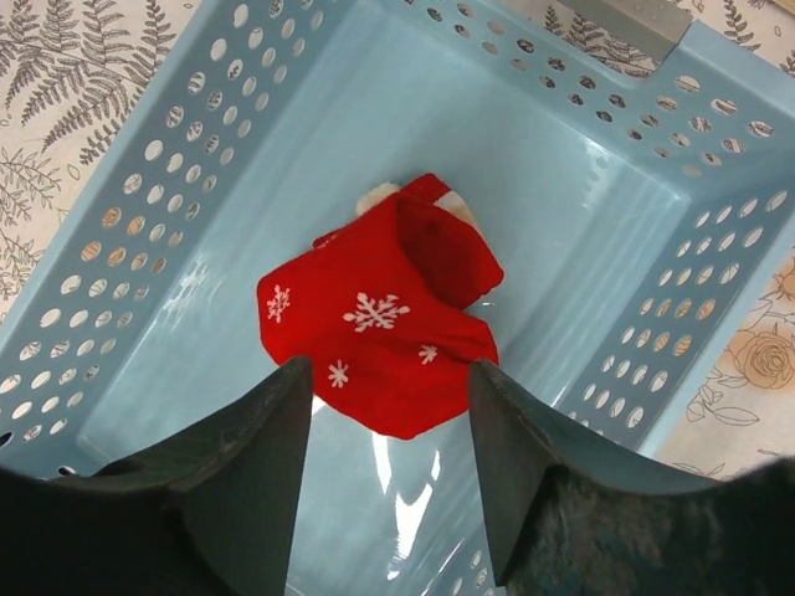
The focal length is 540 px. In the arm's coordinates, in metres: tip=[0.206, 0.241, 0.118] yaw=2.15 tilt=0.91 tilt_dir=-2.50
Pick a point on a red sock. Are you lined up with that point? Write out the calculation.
Red sock: at (383, 323)
Where the gripper would land if lowered straight down: (404, 354)
Gap right in the picture ≈ -0.007 m
Gap up in the picture ≈ 0.013 m
Picture right, in the arm's axes = (cos(yaw), sin(yaw)) = (cos(2.15), sin(2.15)) = (-0.547, 0.837)
Picture up, in the arm's axes = (-sin(yaw), cos(yaw)) = (-0.837, -0.547)
Move = gap right · picture right + gap up · picture up = -0.007 · (-0.547, 0.837) + 0.013 · (-0.837, -0.547) = (-0.007, -0.013) m
Target = tip + move = (0.206, 0.241) + (-0.007, -0.013) = (0.199, 0.228) m
Length of the move = √((-0.007)² + (-0.013)²) = 0.015 m
Lined up (within 0.02 m)? 0.015 < 0.02, so yes
